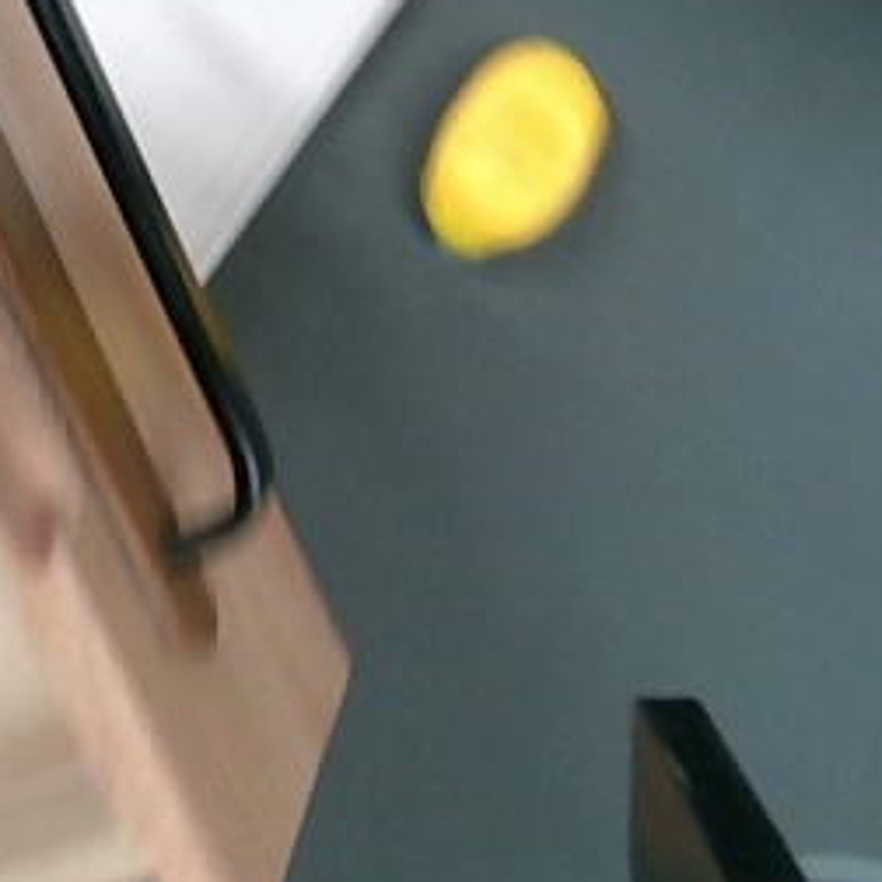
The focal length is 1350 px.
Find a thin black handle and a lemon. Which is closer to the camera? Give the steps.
Thin black handle: at (99, 110), depth ≈ 25.2 cm
Lemon: at (519, 138), depth ≈ 50.2 cm
Depths: 25.2 < 50.2
Closer to the camera: thin black handle
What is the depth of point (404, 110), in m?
0.541
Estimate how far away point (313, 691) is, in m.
0.332
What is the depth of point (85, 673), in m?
0.219
